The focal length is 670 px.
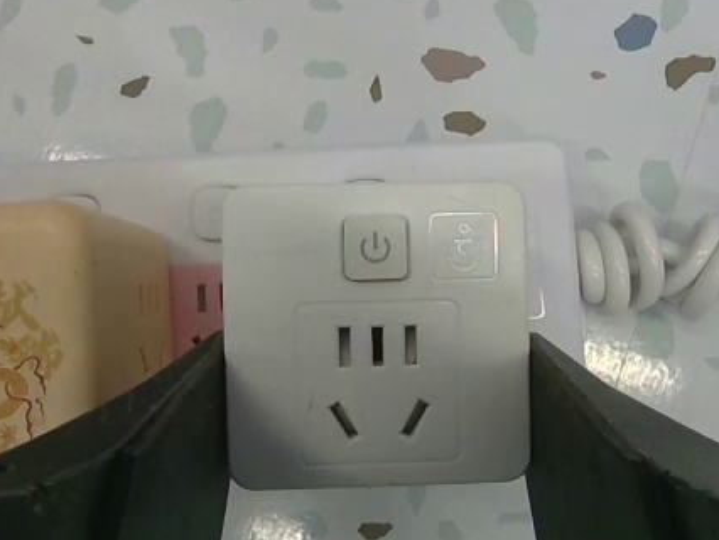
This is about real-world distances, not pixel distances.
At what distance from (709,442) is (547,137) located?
15.6 cm

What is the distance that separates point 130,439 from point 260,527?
141mm

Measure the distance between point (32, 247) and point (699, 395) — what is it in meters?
0.204

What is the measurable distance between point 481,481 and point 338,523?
103 millimetres

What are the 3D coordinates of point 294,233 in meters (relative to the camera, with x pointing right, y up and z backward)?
(-0.012, 0.007, -0.127)

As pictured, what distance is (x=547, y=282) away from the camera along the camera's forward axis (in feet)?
0.624

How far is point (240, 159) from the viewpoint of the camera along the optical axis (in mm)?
213

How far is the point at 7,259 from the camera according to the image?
0.131 metres

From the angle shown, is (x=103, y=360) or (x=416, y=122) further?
(x=416, y=122)

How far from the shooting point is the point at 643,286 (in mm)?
212

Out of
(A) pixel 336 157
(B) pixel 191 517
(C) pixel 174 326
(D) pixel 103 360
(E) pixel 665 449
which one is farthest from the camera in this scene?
(A) pixel 336 157

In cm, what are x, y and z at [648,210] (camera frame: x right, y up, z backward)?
(9.9, 2.0, -22.2)

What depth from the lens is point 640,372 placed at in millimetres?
218

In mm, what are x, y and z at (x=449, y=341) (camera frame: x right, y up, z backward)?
(17, -14, -125)

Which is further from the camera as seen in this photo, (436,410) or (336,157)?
(336,157)

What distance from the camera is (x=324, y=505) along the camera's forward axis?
0.216m

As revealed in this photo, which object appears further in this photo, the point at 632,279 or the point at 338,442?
the point at 632,279

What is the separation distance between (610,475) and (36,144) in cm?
20.8

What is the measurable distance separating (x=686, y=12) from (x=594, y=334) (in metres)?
0.117

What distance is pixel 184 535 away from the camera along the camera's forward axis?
0.106m

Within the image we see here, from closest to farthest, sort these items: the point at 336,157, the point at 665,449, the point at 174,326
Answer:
the point at 665,449 < the point at 174,326 < the point at 336,157

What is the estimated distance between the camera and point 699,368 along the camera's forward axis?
0.219 meters

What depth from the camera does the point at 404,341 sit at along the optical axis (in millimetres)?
125
